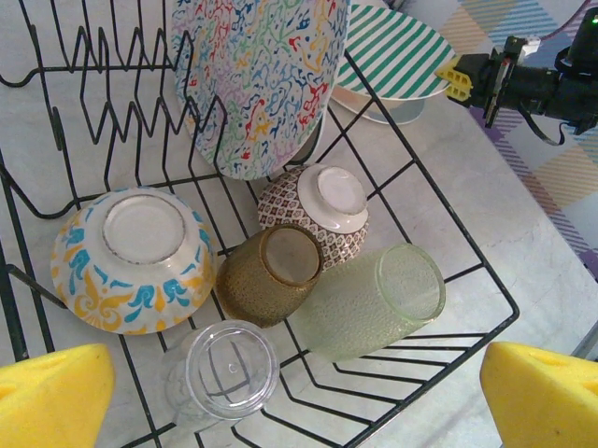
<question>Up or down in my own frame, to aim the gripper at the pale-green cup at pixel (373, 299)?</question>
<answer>down</answer>
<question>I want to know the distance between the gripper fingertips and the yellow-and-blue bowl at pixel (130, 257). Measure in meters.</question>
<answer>0.180</answer>
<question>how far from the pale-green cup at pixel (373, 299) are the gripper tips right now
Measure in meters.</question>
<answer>0.158</answer>
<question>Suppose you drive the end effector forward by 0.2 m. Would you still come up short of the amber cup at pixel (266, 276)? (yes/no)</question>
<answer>no</answer>
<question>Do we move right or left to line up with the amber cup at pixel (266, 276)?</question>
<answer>left</answer>
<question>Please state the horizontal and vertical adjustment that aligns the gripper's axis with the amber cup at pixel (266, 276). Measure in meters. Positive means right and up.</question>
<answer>(-0.019, -0.068)</answer>
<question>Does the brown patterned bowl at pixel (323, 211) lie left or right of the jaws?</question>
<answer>right</answer>
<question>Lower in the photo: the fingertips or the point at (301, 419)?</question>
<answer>the point at (301, 419)</answer>
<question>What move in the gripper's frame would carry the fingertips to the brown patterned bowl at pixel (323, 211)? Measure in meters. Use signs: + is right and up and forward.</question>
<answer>(0.026, -0.057, 0.225)</answer>
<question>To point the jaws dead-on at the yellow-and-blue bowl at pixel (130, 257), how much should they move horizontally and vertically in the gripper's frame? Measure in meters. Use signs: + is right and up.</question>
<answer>(-0.106, -0.050)</answer>
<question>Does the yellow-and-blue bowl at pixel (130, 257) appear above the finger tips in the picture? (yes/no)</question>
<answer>yes</answer>
